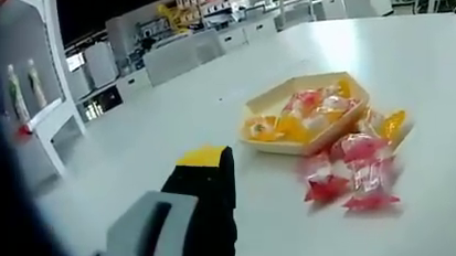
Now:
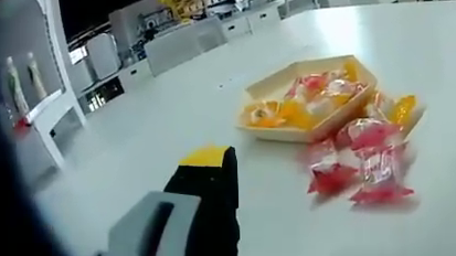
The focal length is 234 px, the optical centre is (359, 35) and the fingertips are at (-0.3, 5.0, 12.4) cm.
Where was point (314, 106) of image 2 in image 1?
[310, 121]
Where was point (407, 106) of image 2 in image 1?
[397, 121]
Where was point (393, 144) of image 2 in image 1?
[382, 157]
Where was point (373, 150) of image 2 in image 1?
[363, 163]
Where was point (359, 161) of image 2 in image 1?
[350, 173]
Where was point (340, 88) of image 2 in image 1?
[334, 104]
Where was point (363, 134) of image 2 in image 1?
[354, 148]
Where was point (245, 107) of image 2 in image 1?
[245, 121]
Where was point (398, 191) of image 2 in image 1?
[386, 199]
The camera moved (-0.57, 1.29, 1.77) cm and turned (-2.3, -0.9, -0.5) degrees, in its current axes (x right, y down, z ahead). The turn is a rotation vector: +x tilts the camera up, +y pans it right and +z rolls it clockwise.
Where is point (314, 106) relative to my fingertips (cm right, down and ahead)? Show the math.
Same point in image 1: (310, 121)
Lens distortion: small
Without the rotation = (310, 121) rotated by (2.3, 0.9, 0.5) degrees = (314, 110)
Disparity in y = 110 - 106 = 4 px, too small to triangulate
Estimated depth ≈ 24.0 cm
Right of the camera ≈ -4.9 cm
Down from the camera ≈ 7.7 cm
Offset = (right, down, depth) - fingertips = (-4.9, 7.7, 24.0) - (-0.3, 5.0, 12.4) = (-4.6, 2.7, 11.6) cm
Would closing now pinch that exact spot? no
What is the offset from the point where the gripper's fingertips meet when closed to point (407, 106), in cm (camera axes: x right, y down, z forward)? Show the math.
Same point in image 1: (397, 121)
Lens distortion: small
Without the rotation = (397, 121) rotated by (2.3, 0.9, 0.5) degrees = (400, 111)
Disparity in x = 400 - 407 = -7 px, too small to triangulate
Estimated depth ≈ 24.8 cm
Right of the camera ≈ 5.4 cm
Down from the camera ≈ 8.0 cm
Offset = (right, down, depth) - fingertips = (5.4, 8.0, 24.8) - (-0.3, 5.0, 12.4) = (5.7, 3.0, 12.4) cm
Would closing now pinch that exact spot? no
